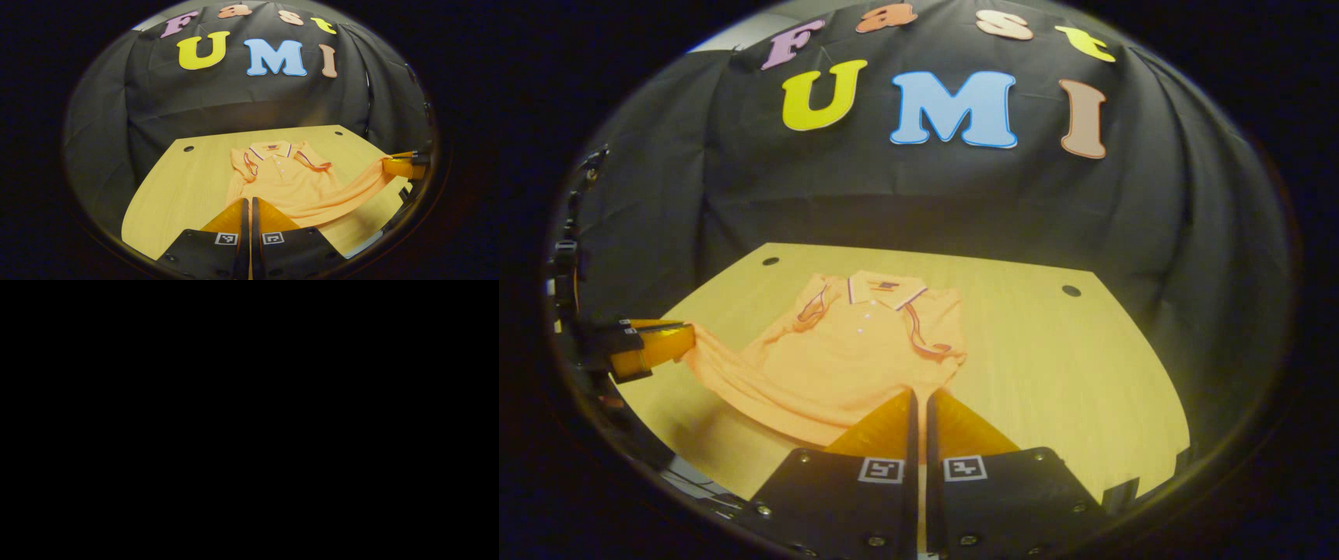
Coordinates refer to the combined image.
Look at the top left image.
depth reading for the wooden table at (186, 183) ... 370 millimeters
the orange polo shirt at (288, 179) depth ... 362 millimeters
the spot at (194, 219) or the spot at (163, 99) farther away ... the spot at (163, 99)
